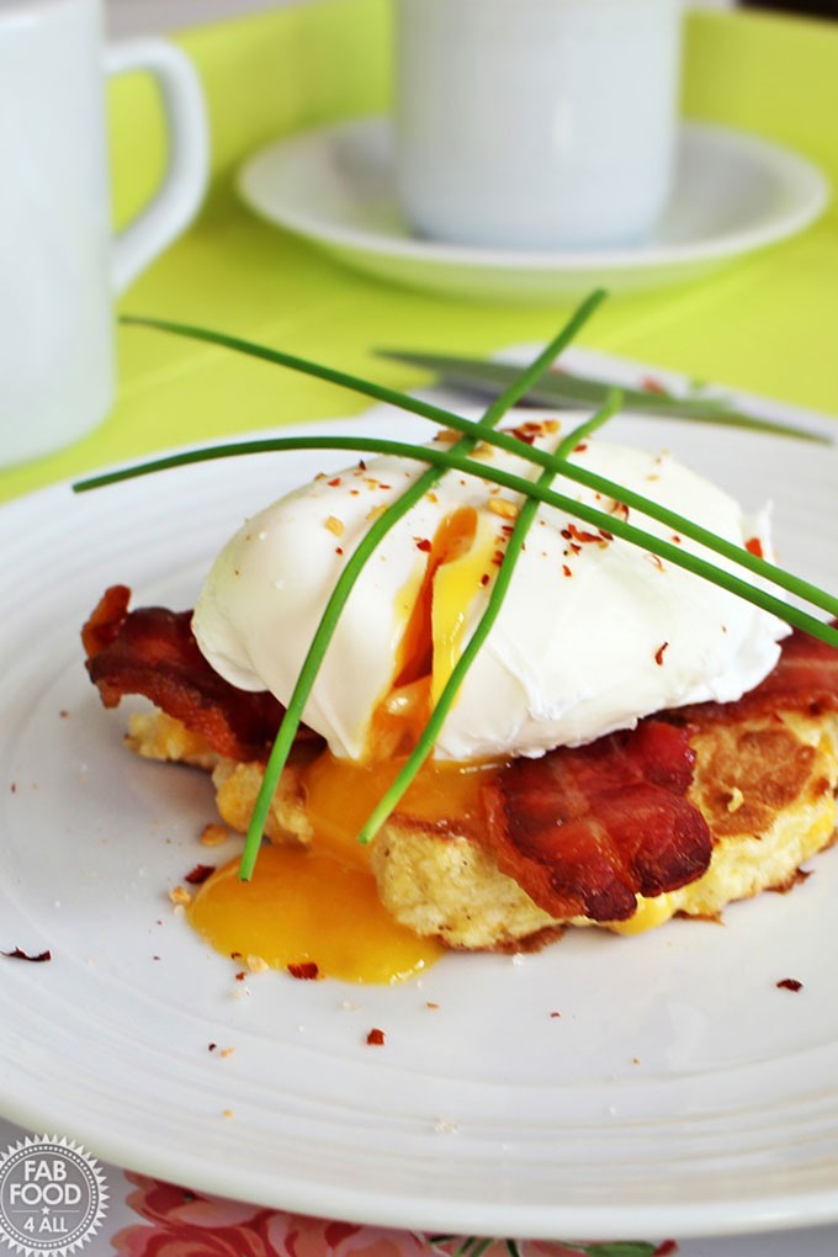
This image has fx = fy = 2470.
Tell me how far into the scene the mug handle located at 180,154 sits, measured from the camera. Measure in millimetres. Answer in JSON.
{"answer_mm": 565}

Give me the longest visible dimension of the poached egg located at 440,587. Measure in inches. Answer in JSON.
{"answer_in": 3.3}

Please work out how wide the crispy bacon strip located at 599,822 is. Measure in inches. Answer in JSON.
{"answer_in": 1.1}

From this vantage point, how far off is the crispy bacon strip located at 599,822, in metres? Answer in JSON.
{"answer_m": 0.341}

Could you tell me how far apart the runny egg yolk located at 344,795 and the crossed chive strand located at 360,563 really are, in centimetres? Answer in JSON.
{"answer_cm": 3.6}

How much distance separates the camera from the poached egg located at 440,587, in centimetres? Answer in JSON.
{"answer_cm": 34.8}

